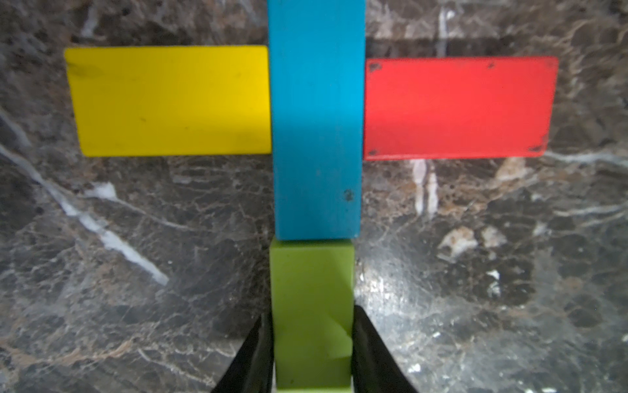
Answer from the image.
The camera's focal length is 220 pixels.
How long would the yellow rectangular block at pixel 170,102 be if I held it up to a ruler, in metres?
Approx. 0.060 m
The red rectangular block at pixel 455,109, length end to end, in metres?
Approx. 0.060 m
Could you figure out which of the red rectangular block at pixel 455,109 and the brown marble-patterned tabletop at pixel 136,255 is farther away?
The brown marble-patterned tabletop
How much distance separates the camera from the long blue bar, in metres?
Approx. 0.069 m
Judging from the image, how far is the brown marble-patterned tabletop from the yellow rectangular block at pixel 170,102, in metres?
Approx. 0.062 m
